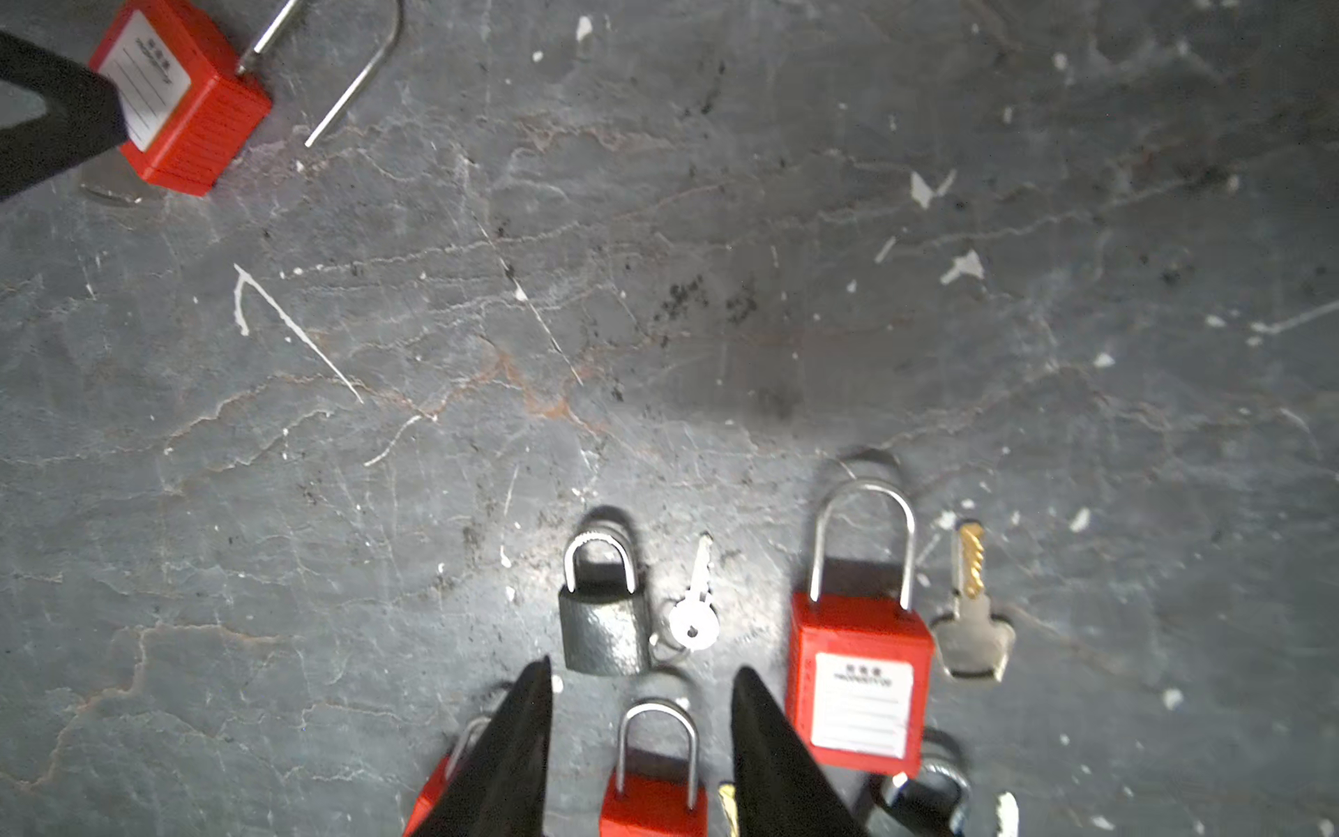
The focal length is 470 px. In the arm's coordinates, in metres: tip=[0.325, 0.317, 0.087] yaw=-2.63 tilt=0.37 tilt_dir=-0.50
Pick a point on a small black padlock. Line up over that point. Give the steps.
Small black padlock: at (602, 608)
Spot straight below the gripper: (679, 535)
Error right in the picture ≈ -0.025 m
Error up in the picture ≈ -0.023 m
Picture right, in the arm's axes = (cos(yaw), sin(yaw)) = (cos(-2.63), sin(-2.63)) = (-0.872, -0.490)
Picture up, in the arm's axes = (-sin(yaw), cos(yaw)) = (0.490, -0.872)
Move = error right × picture right + error up × picture up = -0.025 × (-0.872, -0.490) + (-0.023) × (0.490, -0.872) = (0.011, 0.032) m
New position = tip + move = (0.325, 0.317) + (0.011, 0.032) = (0.336, 0.349) m
Distance to move = √(0.011² + 0.032²) = 0.034 m
Lined up before moving (within 0.02 m)? 0.034 ≥ 0.02, so no
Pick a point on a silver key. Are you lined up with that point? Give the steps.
Silver key: at (973, 637)
Spot straight below the gripper: (679, 535)
Error right in the picture ≈ 0.097 m
Error up in the picture ≈ -0.026 m
Picture right, in the arm's axes = (cos(yaw), sin(yaw)) = (cos(-2.63), sin(-2.63)) = (-0.872, -0.490)
Picture up, in the arm's axes = (-sin(yaw), cos(yaw)) = (0.490, -0.872)
Move = error right × picture right + error up × picture up = 0.097 × (-0.872, -0.490) + (-0.026) × (0.490, -0.872) = (-0.097, -0.025) m
New position = tip + move = (0.325, 0.317) + (-0.097, -0.025) = (0.228, 0.292) m
Distance to move = √((-0.097)² + (-0.025)²) = 0.100 m
Lined up (within 0.02 m)? 0.100 ≥ 0.02, so no
